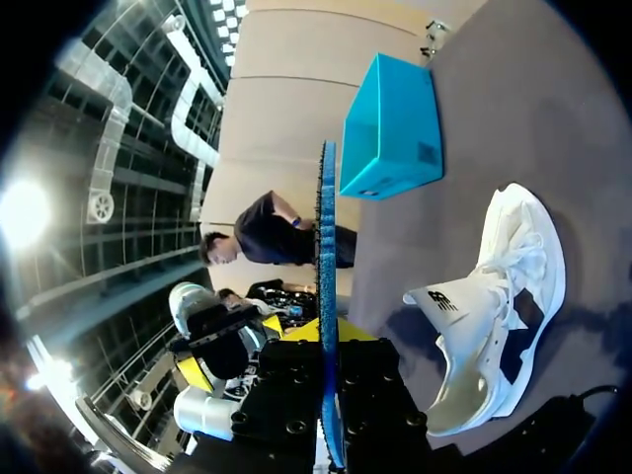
camera-to-shoe seen at [494, 307] distance: 4.8 inches.
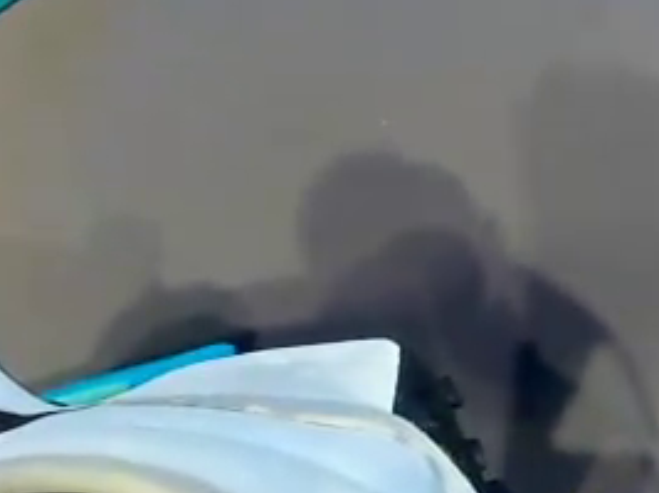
camera-to-point [477, 75] distance: 14.1 inches.
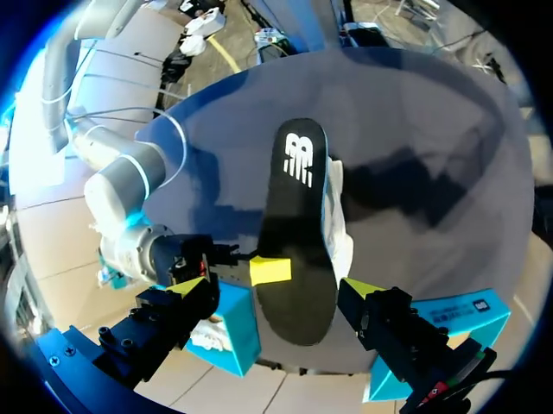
camera-to-point [378, 252] distance: 13.7 inches.
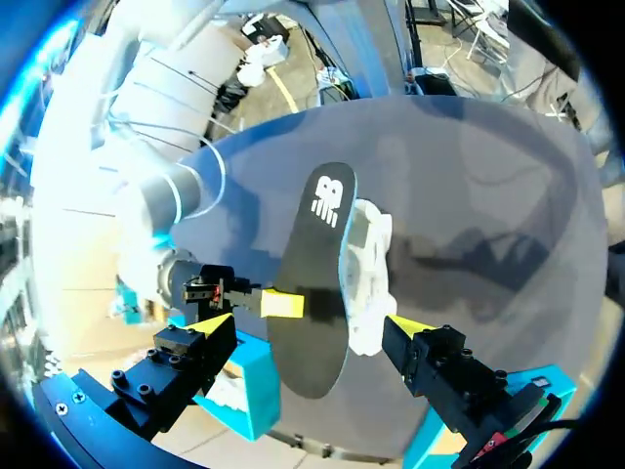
camera-to-point [345, 405] distance: 15.2 inches.
